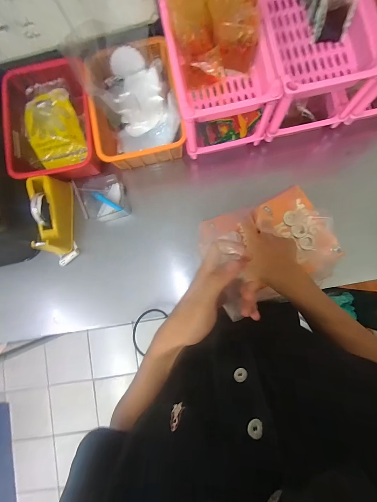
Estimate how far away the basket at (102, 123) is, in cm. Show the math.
Opposite edges: (136, 41), (164, 162)
Real size ≈ 32.6 cm
Size in pixels = √((164 - 136)² + (162 - 41)²) = 124 px
Focal length ≈ 230 px
Depth = focal length · real size / size in pixels = 230 · 32.6 / 124 = 60.5 cm
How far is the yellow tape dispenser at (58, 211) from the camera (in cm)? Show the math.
Opposite edges: (49, 176), (58, 256)
Real size ≈ 21.2 cm
Size in pixels = √((58 - 49)² + (256 - 176)²) = 81 px
Depth = focal length · real size / size in pixels = 230 · 21.2 / 81 = 60.2 cm
